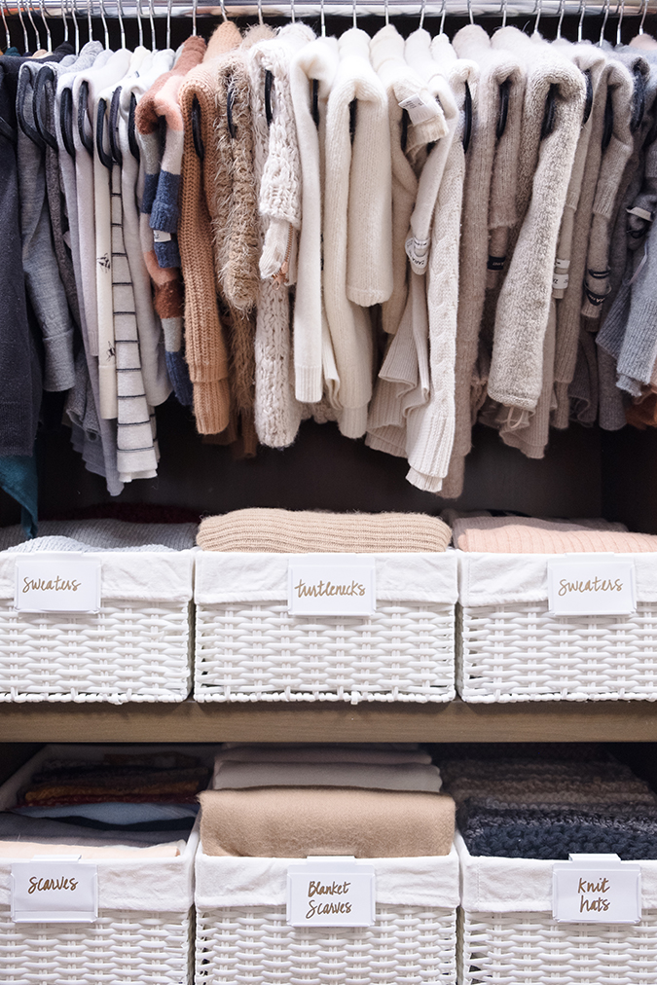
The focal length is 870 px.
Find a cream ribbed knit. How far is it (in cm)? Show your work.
Location: (441, 295)
Endpoints: (429, 492), (445, 38)
Span in pixels = √((445 - 429)² + (492 - 38)²) = 454 px
True span ≈ 60.5 cm
Distance = focal length × true span / span in pixels = 870 × 60.5 / 454 = 115.9 cm
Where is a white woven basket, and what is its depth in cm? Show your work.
Location: (324, 642)
Endpoints: (196, 633), (453, 635)
Span in pixels = √((453 - 196)² + (635 - 633)²) = 257 px
True span ≈ 34.2 cm
Distance = focal length × true span / span in pixels = 870 × 34.2 / 257 = 115.8 cm
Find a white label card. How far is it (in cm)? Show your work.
Location: (57, 583)
Endpoints: (16, 583), (99, 584)
Span in pixels = √((99 - 16)² + (584 - 583)²) = 83 px
True span ≈ 11.1 cm
Distance = focal length × true span / span in pixels = 870 × 11.1 / 83 = 116.3 cm
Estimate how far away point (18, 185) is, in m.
1.19
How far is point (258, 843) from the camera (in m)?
1.18
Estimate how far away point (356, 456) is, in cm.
157.1
